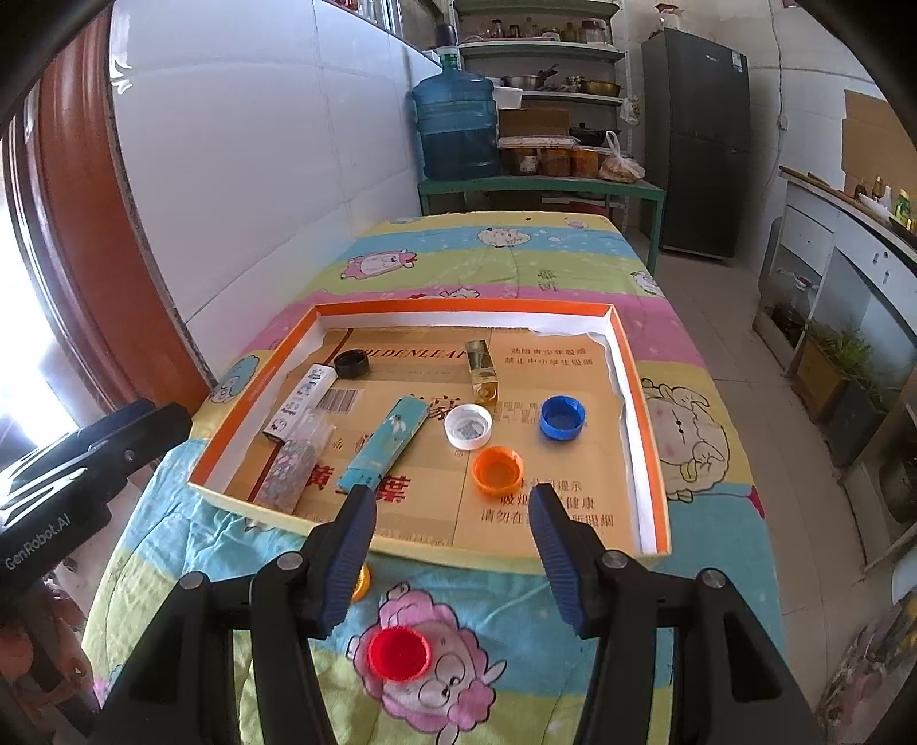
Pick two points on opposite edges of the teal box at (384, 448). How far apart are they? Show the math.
Actual size ≈ 2.3 cm
Edge pixels: (369, 437), (397, 458)
Size in pixels = √((397 − 369)² + (458 − 437)²) = 35 px
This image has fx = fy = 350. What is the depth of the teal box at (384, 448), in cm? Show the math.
Distance from the camera = focal length × actual size ÷ size in pixels = 350 × 2.3 ÷ 35 = 23.0 cm
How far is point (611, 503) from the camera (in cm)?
18.9
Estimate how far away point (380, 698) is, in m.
0.125
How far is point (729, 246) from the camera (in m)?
1.558
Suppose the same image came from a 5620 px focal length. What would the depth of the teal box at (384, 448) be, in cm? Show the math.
Distance from the camera = focal length × actual size ÷ size in pixels = 5620 × 2.3 ÷ 35 = 369.3 cm
